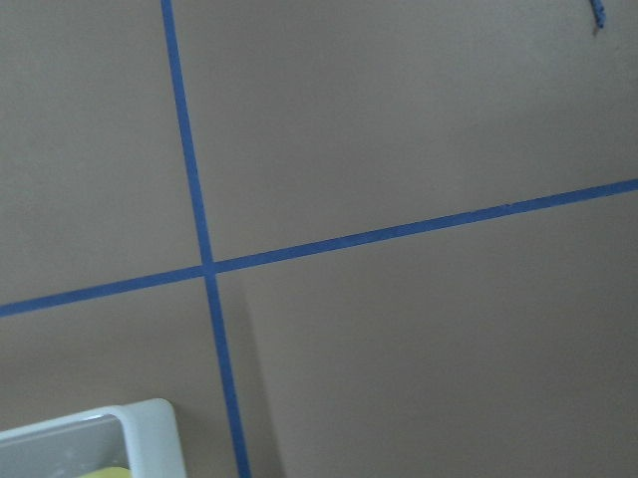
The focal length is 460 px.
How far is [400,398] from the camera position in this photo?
1.217 ft

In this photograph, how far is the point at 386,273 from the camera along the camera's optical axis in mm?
387

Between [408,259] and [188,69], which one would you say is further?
[188,69]

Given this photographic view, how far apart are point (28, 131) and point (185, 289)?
0.22 metres

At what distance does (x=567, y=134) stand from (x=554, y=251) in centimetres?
10.0

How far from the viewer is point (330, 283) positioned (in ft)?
1.28

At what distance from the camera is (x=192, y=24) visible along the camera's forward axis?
440 mm

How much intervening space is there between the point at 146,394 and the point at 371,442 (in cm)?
19.2

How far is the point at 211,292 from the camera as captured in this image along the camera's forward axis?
0.40m

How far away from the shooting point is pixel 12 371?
40.7 centimetres

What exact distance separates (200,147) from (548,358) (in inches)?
13.49

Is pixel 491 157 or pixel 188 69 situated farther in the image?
pixel 188 69

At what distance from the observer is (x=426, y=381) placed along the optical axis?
371mm

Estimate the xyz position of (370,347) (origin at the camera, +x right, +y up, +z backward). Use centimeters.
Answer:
(4.2, -8.6, -37.9)

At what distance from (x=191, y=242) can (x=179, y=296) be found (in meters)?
0.05

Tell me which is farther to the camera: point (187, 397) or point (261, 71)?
point (261, 71)

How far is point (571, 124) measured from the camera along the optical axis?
391 mm

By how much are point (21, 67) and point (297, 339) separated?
1.242 feet

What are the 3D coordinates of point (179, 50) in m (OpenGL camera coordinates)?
(-0.132, 0.181, -0.438)

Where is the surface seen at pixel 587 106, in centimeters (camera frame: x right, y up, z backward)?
(22.7, 11.5, -39.2)

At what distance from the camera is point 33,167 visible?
435 millimetres
